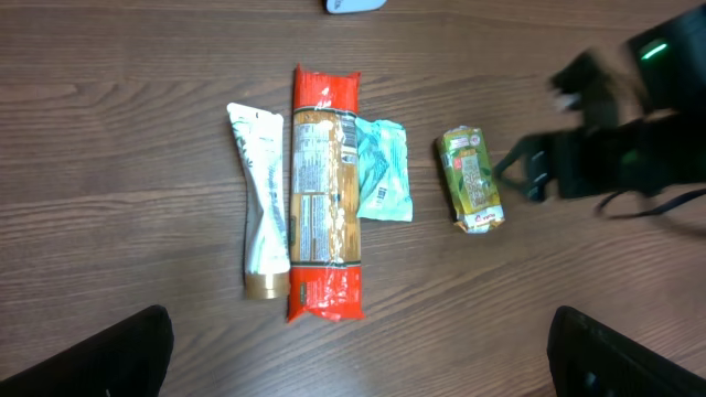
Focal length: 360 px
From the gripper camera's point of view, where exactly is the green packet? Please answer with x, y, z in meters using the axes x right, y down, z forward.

(0.139, -0.074, 0.465)

